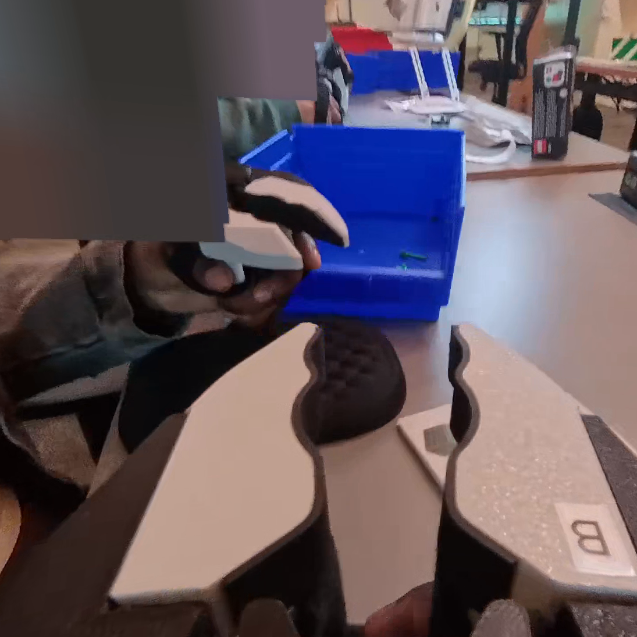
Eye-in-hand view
[request] Say whether the blue bin located at (378, 176) sits closer to the lens than pixel (429, 549) does. Yes or no?
[reply] no
[request] Looking at this photo, what's the depth of pixel (351, 368)?
[reply] Looks like 320 mm.
[request] what depth is pixel (368, 88) at
[reply] The camera is 1547 mm from pixel (368, 88).
